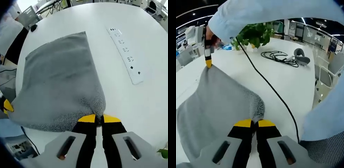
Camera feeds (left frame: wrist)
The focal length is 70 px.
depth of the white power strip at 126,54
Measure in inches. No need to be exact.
9 in
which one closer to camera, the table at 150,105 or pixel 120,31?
the table at 150,105
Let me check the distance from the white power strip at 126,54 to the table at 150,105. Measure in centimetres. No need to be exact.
21 cm
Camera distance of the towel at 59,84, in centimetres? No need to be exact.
23 cm
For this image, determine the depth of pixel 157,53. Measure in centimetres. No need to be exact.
20 cm
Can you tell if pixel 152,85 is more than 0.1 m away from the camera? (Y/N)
Y
